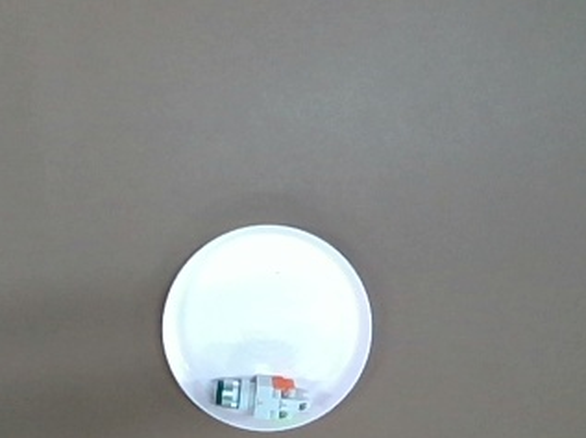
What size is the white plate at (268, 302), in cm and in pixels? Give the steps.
True size ≈ 18.4 cm
Edge pixels: (163, 328), (370, 328)
Size in pixels = 370 − 163 = 207 px
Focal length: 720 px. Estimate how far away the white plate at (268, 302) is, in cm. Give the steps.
Distance from the camera = focal length × true size ÷ size in pixels = 720 × 18.4 ÷ 207 = 64.0 cm
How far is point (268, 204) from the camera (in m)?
0.636
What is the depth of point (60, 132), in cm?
63.0
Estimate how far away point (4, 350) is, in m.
0.652
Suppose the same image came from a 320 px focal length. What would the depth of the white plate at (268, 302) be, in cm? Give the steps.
Distance from the camera = focal length × true size ÷ size in pixels = 320 × 18.4 ÷ 207 = 28.4 cm
